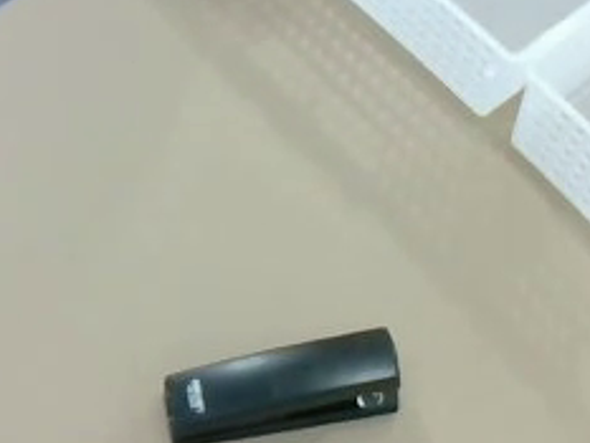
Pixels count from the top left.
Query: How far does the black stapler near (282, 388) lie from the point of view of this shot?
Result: Roughly 43.4 cm.
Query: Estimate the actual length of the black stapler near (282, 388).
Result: Roughly 11.4 cm.
